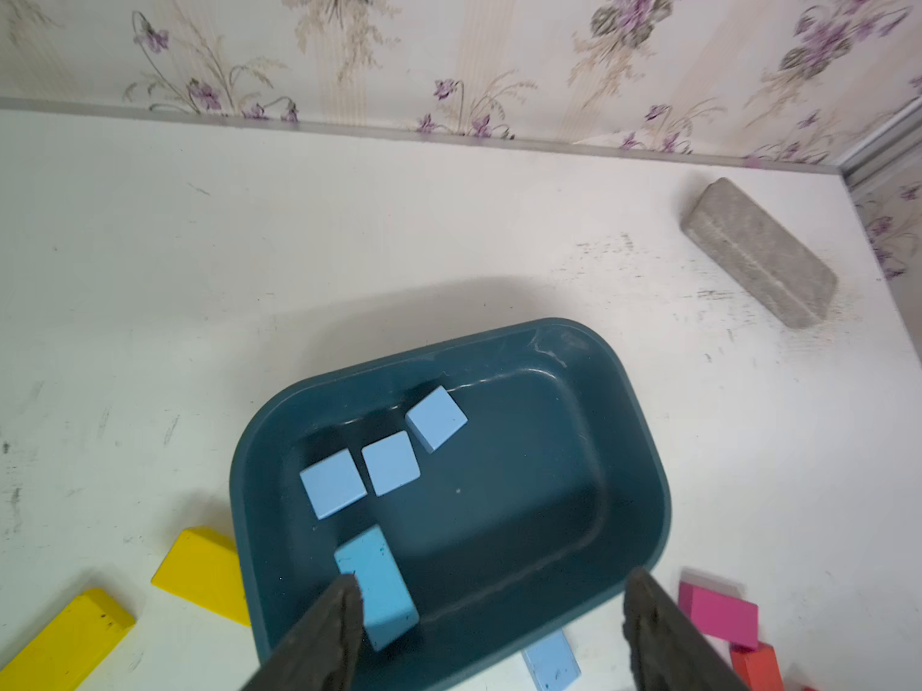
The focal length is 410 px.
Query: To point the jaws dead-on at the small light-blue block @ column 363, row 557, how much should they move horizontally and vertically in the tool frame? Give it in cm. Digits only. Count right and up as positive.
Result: -7.8, -11.9
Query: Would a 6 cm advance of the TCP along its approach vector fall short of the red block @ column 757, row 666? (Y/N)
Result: Y
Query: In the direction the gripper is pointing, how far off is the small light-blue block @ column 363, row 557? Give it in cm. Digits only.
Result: 10.5
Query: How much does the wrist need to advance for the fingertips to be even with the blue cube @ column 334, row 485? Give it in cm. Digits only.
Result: 12.6
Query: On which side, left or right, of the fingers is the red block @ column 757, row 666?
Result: right
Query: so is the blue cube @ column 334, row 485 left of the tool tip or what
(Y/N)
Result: Y
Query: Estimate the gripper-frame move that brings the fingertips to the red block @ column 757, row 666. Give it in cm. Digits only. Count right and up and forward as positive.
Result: 19.3, -23.8, 11.2
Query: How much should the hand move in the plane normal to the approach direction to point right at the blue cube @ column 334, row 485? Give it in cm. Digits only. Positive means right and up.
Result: -9.7, -8.7
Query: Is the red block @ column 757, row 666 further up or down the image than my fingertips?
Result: down
